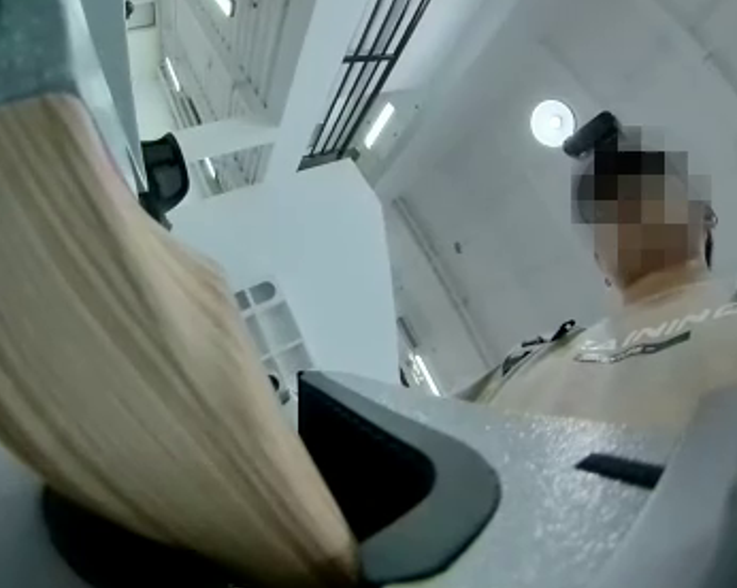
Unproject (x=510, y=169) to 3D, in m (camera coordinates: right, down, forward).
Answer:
(1.890, -1.510, 3.991)

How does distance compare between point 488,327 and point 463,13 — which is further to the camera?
point 488,327

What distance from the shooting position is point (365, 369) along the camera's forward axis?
10.114 ft

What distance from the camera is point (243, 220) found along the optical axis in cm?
285.6

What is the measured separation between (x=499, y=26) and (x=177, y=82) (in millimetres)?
4734

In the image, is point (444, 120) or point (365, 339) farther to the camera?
point (444, 120)

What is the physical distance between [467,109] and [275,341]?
3745mm

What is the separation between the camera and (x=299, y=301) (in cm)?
290.3

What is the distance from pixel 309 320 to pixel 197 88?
404.7 centimetres

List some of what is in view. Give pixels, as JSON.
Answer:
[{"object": "handle", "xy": [103, 341]}]

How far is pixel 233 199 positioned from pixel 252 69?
1513 mm

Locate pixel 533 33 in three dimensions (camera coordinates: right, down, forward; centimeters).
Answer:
(204.9, -270.3, 285.0)

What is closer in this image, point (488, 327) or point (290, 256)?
point (290, 256)

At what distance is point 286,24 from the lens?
1923mm

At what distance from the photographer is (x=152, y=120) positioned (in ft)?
12.008

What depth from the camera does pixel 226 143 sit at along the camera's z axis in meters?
2.350

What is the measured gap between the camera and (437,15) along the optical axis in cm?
248.3

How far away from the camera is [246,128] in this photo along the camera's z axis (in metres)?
2.442
